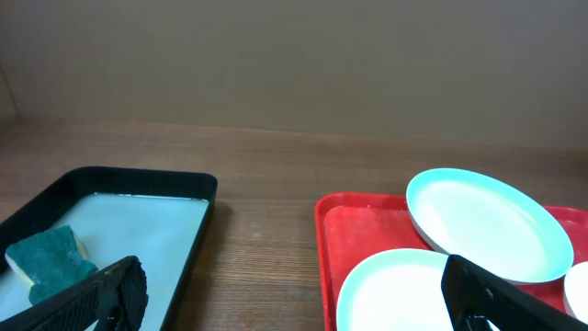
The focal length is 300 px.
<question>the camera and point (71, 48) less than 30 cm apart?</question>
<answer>No</answer>
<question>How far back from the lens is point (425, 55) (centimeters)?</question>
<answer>54.1 cm</answer>
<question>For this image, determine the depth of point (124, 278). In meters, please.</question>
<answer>0.085 m</answer>
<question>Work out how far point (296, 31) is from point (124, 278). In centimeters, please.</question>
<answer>51.5 cm</answer>
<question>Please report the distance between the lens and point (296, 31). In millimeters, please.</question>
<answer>521 mm</answer>
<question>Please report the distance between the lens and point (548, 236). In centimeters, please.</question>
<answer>35.8 cm</answer>
